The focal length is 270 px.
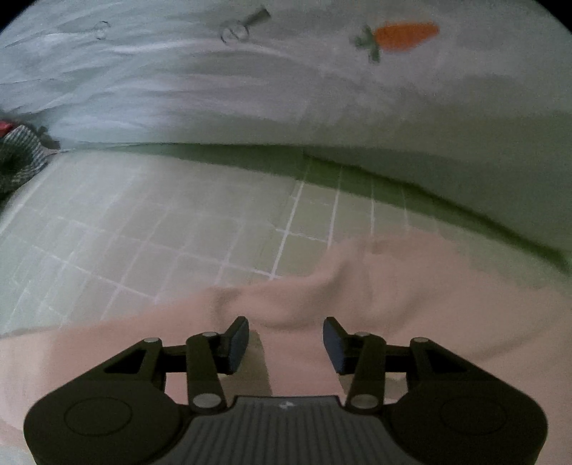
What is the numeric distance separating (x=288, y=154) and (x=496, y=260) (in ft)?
0.986

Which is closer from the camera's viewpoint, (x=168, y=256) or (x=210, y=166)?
(x=168, y=256)

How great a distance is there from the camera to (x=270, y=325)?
0.646 feet

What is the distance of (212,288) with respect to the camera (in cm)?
21.1

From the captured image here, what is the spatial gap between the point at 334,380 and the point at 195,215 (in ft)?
0.649

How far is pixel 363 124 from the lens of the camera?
206mm

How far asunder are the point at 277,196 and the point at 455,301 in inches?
8.34

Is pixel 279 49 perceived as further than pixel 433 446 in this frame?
Yes

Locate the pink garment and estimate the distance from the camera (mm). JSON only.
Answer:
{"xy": [411, 286], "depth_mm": 229}

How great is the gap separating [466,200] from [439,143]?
8.7cm

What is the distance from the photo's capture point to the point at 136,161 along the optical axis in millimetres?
304

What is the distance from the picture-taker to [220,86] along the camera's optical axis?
19.8 centimetres

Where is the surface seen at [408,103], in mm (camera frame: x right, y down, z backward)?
(97, -128, -176)

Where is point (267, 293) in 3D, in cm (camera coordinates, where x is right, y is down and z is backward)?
(-1.7, 2.6, -21.2)

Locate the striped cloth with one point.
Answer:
(18, 157)

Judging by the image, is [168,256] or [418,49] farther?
[168,256]

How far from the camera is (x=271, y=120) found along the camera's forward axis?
22.2 cm

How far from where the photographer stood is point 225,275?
0.219 meters

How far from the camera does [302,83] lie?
18.5 cm
